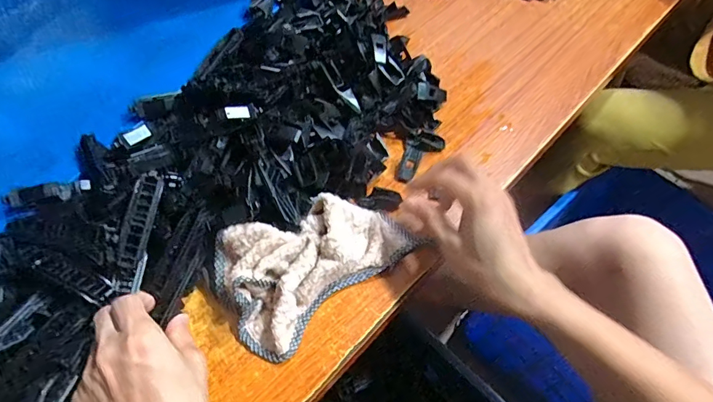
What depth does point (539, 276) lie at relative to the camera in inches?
12.35

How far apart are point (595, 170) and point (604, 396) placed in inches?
20.08

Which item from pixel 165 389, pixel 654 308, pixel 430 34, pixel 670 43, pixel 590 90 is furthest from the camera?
pixel 670 43

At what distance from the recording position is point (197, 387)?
27.5 centimetres

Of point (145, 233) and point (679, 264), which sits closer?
point (145, 233)

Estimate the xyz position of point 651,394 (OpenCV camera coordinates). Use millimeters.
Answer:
(195, 128, 290)

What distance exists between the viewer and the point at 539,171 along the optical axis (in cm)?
77.8

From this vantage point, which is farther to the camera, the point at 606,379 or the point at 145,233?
the point at 145,233

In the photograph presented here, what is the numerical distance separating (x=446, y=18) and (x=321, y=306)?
0.435m

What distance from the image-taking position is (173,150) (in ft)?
1.232

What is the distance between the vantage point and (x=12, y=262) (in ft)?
1.041

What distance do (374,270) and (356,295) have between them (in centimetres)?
2.6

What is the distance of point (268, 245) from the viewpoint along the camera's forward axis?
0.346 meters

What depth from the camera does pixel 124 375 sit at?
258 millimetres

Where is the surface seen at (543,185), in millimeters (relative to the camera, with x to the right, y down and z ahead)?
(337, -27, 787)

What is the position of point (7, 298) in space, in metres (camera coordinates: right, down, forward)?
(-0.245, 0.068, 0.307)

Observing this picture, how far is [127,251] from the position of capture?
338 millimetres

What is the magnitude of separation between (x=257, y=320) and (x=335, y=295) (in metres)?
0.066

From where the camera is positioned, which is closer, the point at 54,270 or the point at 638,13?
the point at 54,270

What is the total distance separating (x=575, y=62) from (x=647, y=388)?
1.328ft

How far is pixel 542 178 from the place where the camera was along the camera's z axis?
782 mm

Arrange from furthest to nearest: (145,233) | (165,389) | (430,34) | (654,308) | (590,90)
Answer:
1. (430,34)
2. (590,90)
3. (654,308)
4. (145,233)
5. (165,389)

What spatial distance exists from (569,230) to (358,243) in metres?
0.230
